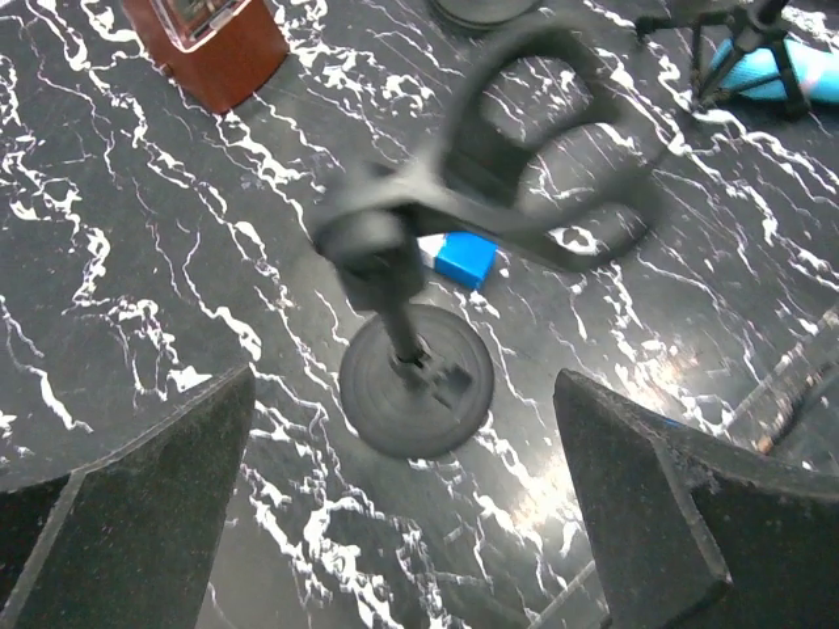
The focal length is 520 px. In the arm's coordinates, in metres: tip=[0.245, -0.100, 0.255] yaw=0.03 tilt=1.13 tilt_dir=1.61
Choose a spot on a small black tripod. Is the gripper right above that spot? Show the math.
Small black tripod: pixel (755, 25)
Spot straight below the gripper: (410, 425)
Error right in the image ≈ 0.238 m
Error up in the image ≈ 0.269 m
Image right, in the arm's axes = (cos(yaw), sin(yaw)) = (cos(0.03), sin(0.03)) = (1.000, 0.030)
Image up, in the arm's axes = (-sin(yaw), cos(yaw)) = (-0.030, 1.000)
Move = error right * image right + error up * image up = 0.238 * (1.000, 0.030) + 0.269 * (-0.030, 1.000) = (0.230, 0.276) m
Target = tip + move = (0.245, -0.100) + (0.230, 0.276) = (0.475, 0.176) m
Distance to move = sqrt(0.230^2 + 0.276^2) = 0.359 m
Lined up (within 0.02 m)? 0.359 >= 0.02, so no
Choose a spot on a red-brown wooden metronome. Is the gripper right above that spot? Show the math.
Red-brown wooden metronome: pixel (219, 46)
Spot straight below the gripper: (410, 425)
Error right in the image ≈ -0.152 m
Error up in the image ≈ 0.288 m
Image right, in the arm's axes = (cos(yaw), sin(yaw)) = (cos(0.03), sin(0.03)) = (1.000, 0.030)
Image up, in the arm's axes = (-sin(yaw), cos(yaw)) = (-0.030, 1.000)
Move = error right * image right + error up * image up = -0.152 * (1.000, 0.030) + 0.288 * (-0.030, 1.000) = (-0.161, 0.283) m
Target = tip + move = (0.245, -0.100) + (-0.161, 0.283) = (0.084, 0.183) m
Distance to move = sqrt((-0.161)^2 + 0.283^2) = 0.326 m
Lined up (within 0.02 m)? 0.326 >= 0.02, so no
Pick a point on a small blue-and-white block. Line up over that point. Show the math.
Small blue-and-white block: pixel (462, 256)
Spot straight below the gripper: (410, 425)
Error right in the image ≈ 0.037 m
Error up in the image ≈ 0.122 m
Image right, in the arm's axes = (cos(yaw), sin(yaw)) = (cos(0.03), sin(0.03)) = (1.000, 0.030)
Image up, in the arm's axes = (-sin(yaw), cos(yaw)) = (-0.030, 1.000)
Move = error right * image right + error up * image up = 0.037 * (1.000, 0.030) + 0.122 * (-0.030, 1.000) = (0.033, 0.123) m
Target = tip + move = (0.245, -0.100) + (0.033, 0.123) = (0.278, 0.023) m
Distance to move = sqrt(0.033^2 + 0.123^2) = 0.127 m
Lined up already (within 0.02 m)? 0.127 >= 0.02, so no
